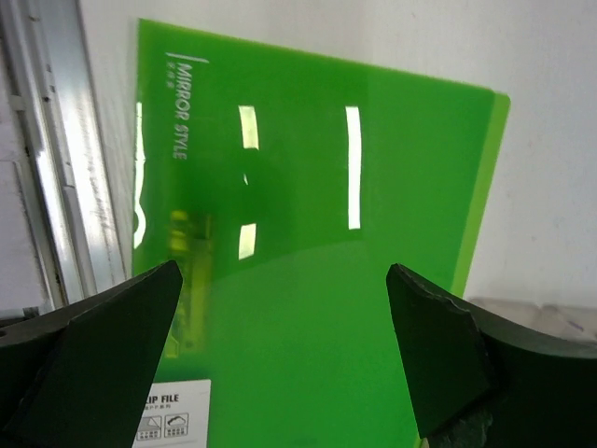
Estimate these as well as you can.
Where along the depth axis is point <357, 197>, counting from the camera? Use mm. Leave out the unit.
254

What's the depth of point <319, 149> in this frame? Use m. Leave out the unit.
0.239

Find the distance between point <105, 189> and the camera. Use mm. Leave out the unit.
223

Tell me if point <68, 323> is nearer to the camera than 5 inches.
Yes

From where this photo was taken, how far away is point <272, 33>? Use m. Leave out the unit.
0.217

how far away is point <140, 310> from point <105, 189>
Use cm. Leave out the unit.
13.9

